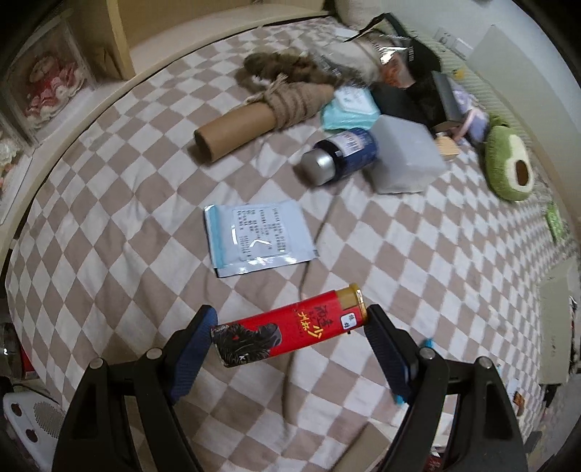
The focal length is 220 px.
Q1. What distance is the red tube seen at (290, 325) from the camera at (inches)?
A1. roughly 3.9 inches

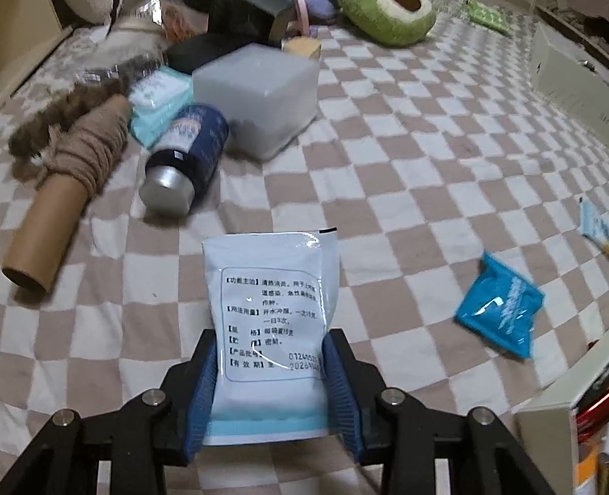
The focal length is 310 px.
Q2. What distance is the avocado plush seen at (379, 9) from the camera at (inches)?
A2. roughly 14.6 inches

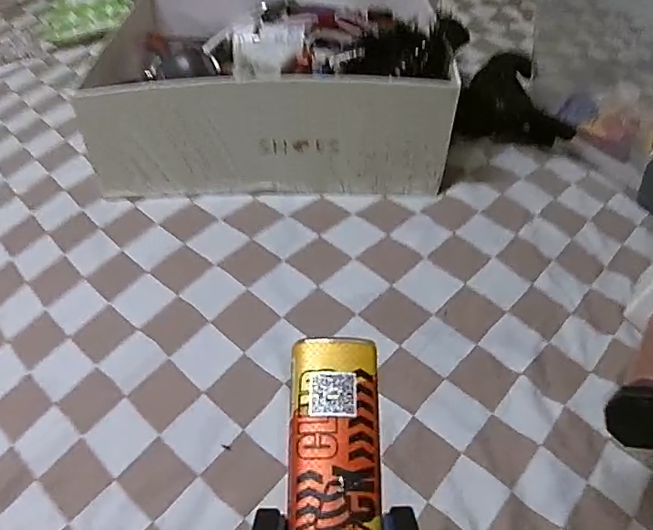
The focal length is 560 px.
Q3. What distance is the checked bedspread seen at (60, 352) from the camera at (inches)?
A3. roughly 14.3 inches

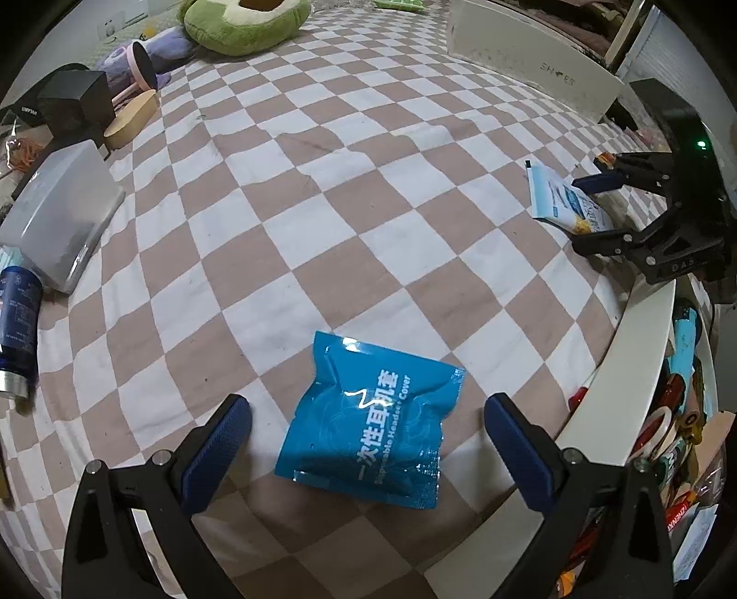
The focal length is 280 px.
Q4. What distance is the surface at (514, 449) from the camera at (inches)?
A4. roughly 3.2 inches

